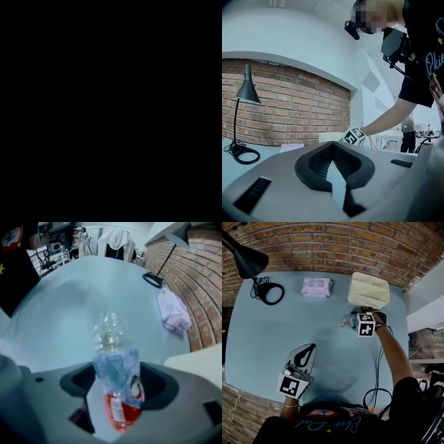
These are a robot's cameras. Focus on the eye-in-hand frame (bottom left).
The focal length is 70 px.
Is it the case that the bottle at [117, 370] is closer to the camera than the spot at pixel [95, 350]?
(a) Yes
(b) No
(a)

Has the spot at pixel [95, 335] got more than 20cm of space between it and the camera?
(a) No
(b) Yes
(a)

